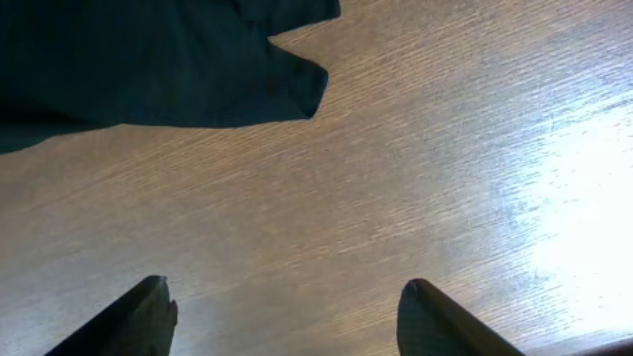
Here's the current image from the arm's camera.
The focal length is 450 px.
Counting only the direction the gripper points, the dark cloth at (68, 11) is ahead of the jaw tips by 9 in.
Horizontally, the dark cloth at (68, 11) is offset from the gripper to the left.
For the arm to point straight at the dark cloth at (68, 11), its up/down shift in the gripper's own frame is 1 in up.
